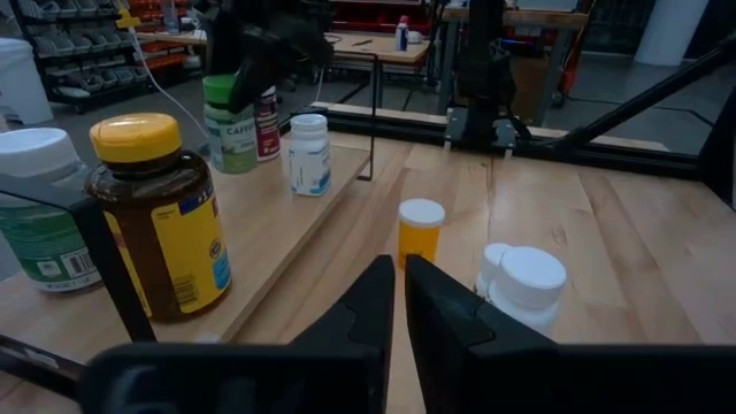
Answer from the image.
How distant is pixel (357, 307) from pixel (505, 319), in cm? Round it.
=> Approx. 3 centimetres
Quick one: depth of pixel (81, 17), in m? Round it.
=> Approx. 3.24 metres
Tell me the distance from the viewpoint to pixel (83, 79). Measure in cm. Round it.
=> Approx. 323 centimetres
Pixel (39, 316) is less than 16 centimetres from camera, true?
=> No
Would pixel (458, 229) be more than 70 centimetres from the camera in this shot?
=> No
